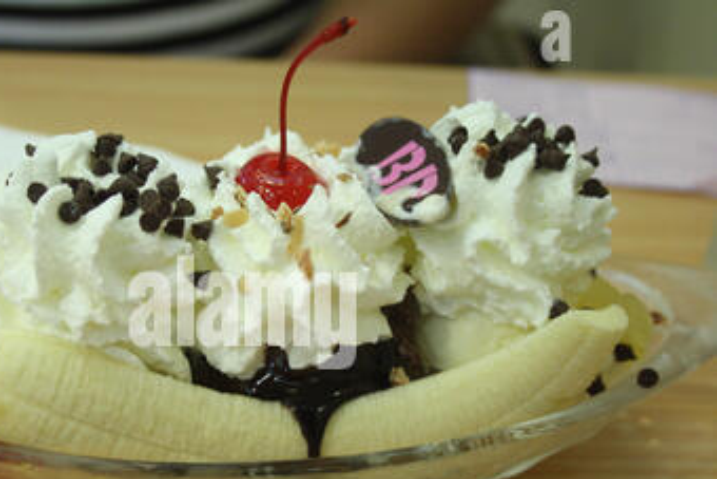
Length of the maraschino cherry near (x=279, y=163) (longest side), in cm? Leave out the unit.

5.1

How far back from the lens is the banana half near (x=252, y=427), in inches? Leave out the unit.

14.9

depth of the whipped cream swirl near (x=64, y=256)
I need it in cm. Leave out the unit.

37.8

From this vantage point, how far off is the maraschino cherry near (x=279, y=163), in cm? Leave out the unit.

40.5

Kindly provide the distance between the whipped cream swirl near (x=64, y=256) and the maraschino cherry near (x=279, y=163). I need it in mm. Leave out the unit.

64

